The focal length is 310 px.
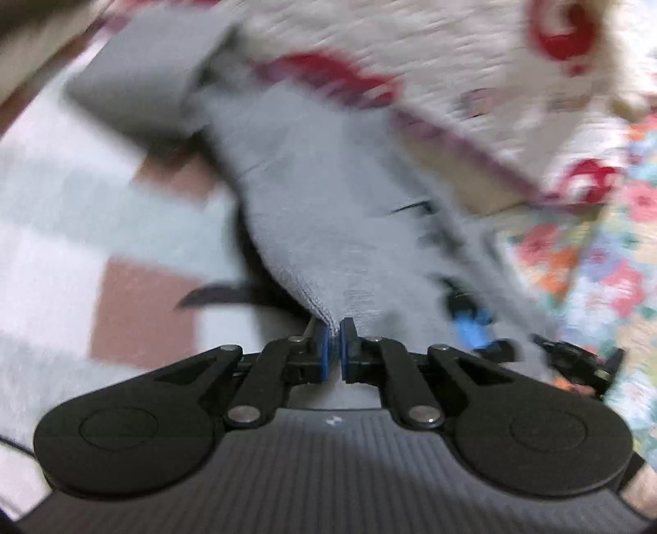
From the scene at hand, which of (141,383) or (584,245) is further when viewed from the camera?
(584,245)

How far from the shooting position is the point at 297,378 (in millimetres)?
95

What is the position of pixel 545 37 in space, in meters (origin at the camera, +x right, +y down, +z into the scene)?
(0.361, -0.371, 0.324)

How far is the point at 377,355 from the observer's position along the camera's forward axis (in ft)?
0.333

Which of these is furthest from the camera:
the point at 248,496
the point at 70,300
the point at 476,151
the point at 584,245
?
the point at 584,245

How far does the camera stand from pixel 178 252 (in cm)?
19.5

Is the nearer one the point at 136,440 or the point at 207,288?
the point at 136,440

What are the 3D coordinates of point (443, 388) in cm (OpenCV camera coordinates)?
(3.1, 3.7, 7.7)

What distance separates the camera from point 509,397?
0.060 meters

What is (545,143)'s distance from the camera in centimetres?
51.3

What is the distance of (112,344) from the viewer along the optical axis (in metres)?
0.136

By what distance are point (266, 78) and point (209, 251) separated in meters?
0.289

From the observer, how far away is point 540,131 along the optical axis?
491 mm

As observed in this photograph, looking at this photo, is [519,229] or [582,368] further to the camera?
[519,229]

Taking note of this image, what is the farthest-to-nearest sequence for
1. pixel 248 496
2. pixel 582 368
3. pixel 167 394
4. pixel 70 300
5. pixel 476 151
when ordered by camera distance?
pixel 476 151, pixel 582 368, pixel 70 300, pixel 167 394, pixel 248 496

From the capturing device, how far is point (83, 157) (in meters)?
0.166

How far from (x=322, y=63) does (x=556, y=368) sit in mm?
606

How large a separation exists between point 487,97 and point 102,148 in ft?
1.792

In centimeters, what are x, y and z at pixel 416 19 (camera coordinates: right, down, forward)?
(11.4, -32.6, 32.0)

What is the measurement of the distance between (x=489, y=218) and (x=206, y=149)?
2.322 ft

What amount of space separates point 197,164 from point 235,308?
13.4 centimetres

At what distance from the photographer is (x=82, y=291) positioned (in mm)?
135
